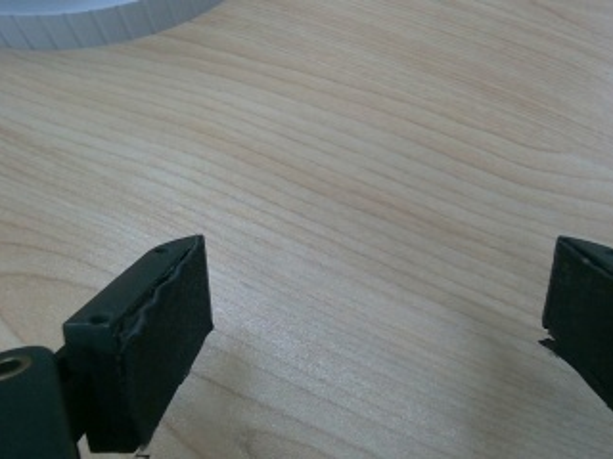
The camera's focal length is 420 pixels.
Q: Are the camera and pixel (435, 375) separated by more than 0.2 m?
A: no
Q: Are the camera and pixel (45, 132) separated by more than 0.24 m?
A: no
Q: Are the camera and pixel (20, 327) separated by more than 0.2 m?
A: no
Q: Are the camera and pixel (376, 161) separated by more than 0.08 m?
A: yes
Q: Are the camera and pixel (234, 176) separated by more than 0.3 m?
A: no
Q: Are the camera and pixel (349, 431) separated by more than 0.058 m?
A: yes
